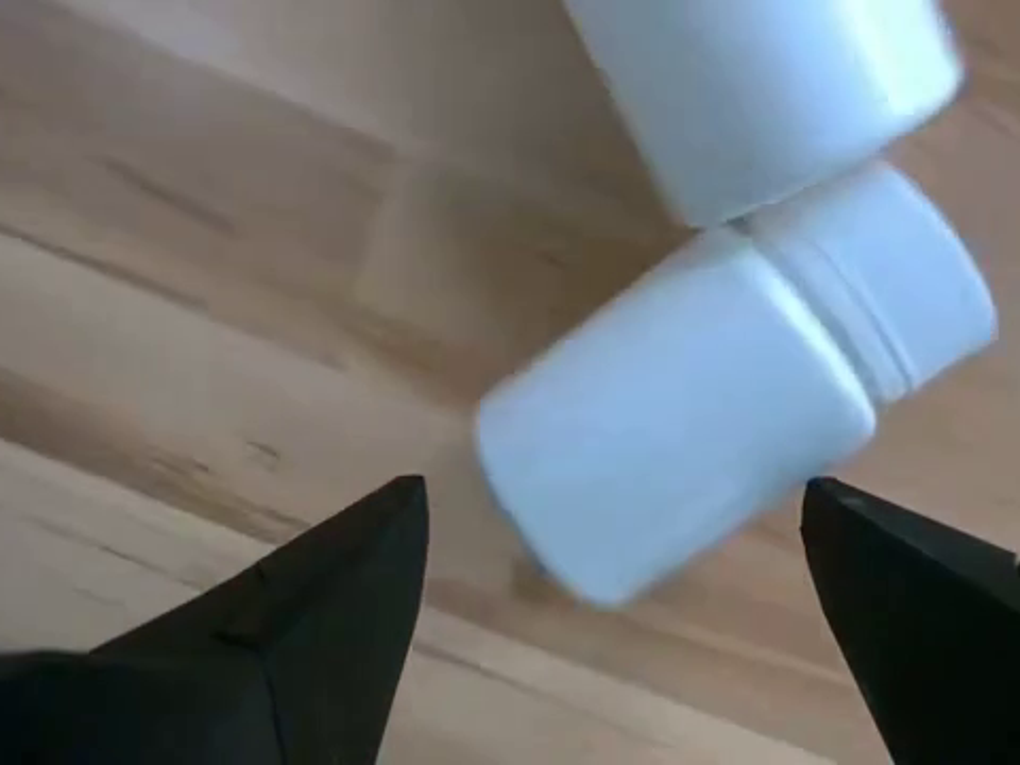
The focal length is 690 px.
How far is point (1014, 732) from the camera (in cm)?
6.5
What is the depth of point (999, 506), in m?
0.136
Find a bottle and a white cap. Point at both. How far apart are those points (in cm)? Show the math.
Bottle: pixel (706, 394), depth ≈ 9.3 cm
White cap: pixel (861, 243), depth ≈ 9.0 cm
Gap across the image ≈ 2.8 cm
Depth gap = 9.3 - 9.0 = 0.3 cm
Straight-line distance = √(gap across the image² + depth gap²) = √(2.8² + 0.3²) = 2.8 cm
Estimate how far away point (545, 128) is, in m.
0.119
